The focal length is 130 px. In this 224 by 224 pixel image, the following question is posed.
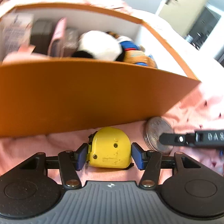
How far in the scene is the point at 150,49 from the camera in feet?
0.83

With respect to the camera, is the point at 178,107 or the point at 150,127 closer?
the point at 150,127

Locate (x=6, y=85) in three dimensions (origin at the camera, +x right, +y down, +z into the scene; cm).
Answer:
(-7.6, -2.0, 6.8)

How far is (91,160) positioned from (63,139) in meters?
0.06

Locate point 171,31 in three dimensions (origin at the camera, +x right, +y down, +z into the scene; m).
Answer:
(0.472, -0.639, 0.797)

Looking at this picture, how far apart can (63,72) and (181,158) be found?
0.10 metres

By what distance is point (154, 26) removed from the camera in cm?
74.7

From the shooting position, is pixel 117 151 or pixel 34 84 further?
pixel 117 151

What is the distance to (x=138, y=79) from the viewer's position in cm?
11.5

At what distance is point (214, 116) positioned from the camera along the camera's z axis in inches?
9.66

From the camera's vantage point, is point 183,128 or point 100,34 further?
point 183,128

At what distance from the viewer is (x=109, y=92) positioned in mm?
120

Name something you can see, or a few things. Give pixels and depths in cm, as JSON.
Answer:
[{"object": "orange box", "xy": [75, 96], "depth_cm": 11.0}, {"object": "yellow tape measure", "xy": [110, 149], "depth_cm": 13.4}]

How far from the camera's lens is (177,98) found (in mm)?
189

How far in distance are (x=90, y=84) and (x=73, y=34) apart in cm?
17.6

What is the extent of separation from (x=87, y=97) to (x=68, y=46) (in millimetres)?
124

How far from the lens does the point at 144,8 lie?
59.77 inches

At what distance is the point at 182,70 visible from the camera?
0.639 ft
